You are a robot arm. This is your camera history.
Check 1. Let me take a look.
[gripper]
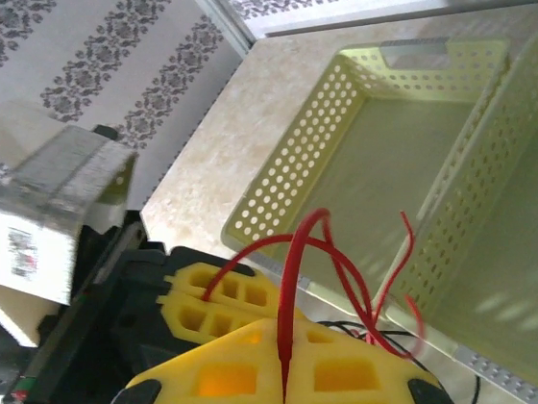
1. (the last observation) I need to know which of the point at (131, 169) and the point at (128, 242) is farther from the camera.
The point at (128, 242).
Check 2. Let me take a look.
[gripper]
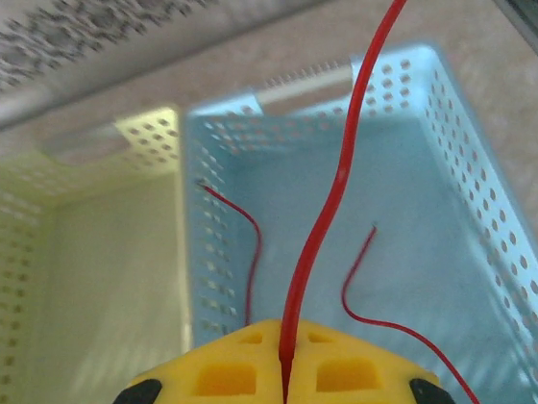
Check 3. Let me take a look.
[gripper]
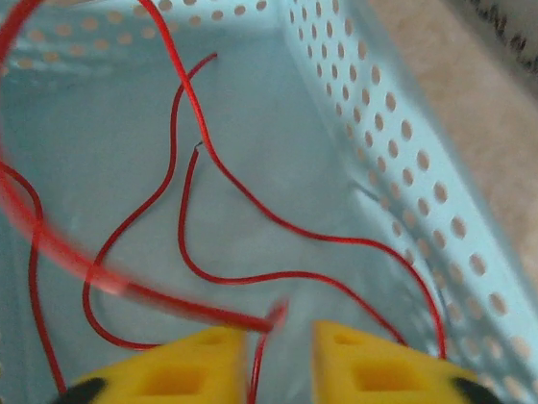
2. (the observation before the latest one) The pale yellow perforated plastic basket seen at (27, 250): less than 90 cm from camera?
Yes.
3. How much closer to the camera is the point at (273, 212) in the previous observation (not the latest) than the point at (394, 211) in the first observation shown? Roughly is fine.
6 cm.
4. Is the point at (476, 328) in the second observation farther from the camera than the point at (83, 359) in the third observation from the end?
Yes.
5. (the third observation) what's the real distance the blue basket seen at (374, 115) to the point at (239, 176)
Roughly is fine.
8 cm.
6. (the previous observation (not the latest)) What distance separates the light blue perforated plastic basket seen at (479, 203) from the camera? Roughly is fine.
26 cm.
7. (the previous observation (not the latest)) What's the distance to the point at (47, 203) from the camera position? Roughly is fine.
41 cm.
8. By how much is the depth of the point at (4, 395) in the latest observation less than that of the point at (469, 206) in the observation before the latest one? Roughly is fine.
11 cm.
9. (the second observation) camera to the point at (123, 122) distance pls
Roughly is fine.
33 cm.
